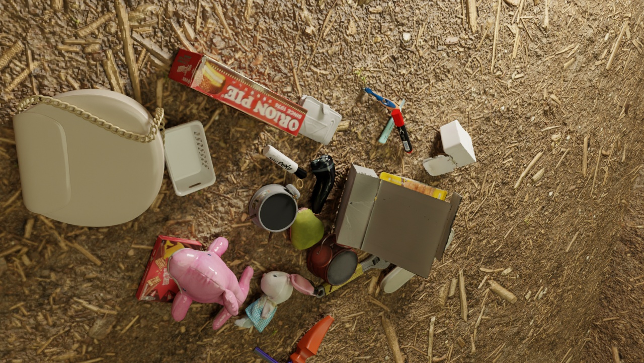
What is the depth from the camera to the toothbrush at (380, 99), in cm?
112.1
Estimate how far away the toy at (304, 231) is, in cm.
107.4
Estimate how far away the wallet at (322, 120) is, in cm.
101.8
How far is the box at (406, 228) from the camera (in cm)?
99.6
